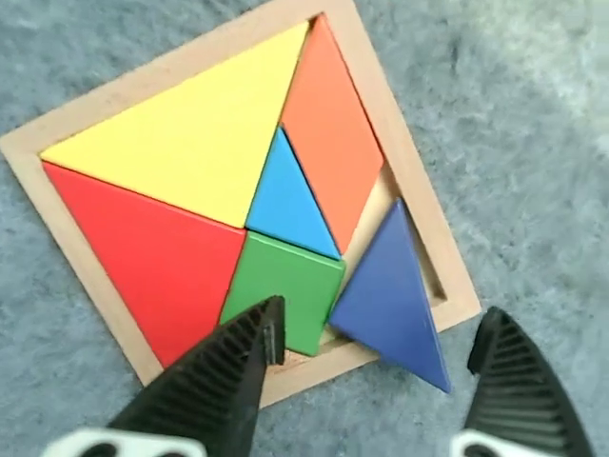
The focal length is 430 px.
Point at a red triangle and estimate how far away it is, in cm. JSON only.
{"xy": [167, 257], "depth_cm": 14.2}
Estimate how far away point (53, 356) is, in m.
0.154
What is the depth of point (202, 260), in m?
0.142
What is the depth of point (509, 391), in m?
0.088
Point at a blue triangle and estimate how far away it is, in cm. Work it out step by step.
Pixel: (382, 309)
Opposite edges: (329, 319), (425, 295)
Apparent size = √((425 - 329)² + (319 - 295)²) = 99 px
Actual size ≈ 3.3 cm
Distance = focal length · actual size / apparent size = 430 · 3.3 / 99 = 14.3 cm
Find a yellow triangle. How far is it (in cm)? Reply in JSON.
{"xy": [188, 148], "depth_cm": 13.4}
